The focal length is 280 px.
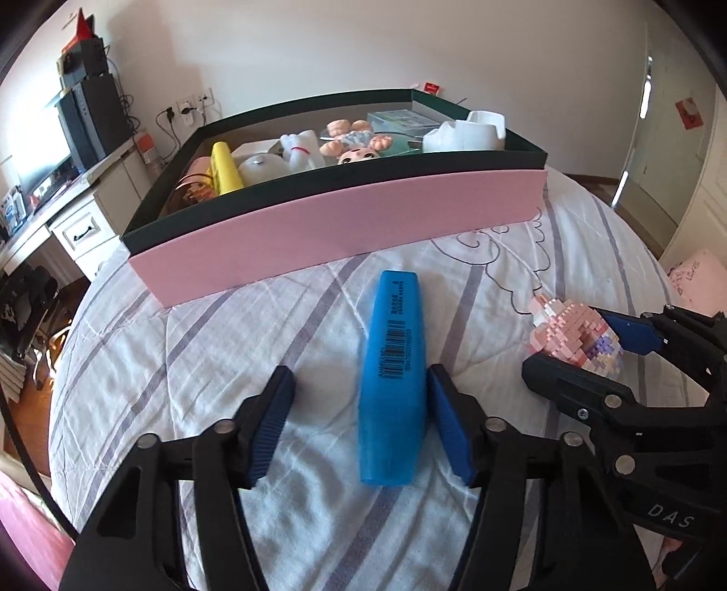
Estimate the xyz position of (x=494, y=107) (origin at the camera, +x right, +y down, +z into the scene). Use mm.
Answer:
(794, -1106, 1196)

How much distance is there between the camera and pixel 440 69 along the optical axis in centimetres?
100.4

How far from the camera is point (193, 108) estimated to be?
2.854 ft

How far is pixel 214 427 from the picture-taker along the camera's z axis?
0.236 ft

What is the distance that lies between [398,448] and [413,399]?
19 millimetres

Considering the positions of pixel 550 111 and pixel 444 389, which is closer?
pixel 444 389

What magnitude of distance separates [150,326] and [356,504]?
154 millimetres

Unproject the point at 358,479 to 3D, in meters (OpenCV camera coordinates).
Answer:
(0.001, 0.068, 0.090)

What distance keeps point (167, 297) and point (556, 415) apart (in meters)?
0.22

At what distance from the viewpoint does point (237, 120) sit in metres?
0.26

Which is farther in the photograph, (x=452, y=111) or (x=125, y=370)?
(x=452, y=111)

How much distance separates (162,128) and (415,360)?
1.43 meters

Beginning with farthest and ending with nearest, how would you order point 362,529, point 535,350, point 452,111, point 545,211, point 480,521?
point 452,111, point 545,211, point 535,350, point 362,529, point 480,521

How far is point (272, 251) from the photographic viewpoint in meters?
0.15

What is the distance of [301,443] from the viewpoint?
100 mm

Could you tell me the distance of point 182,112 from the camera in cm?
85.1

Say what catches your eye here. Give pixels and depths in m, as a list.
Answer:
- flat blue plastic highlighter [393, 380]: 0.103 m
- crowded pink-sided box [346, 223]: 0.148 m
- bed [182, 355]: 0.128 m

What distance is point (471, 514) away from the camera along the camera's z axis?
76 millimetres
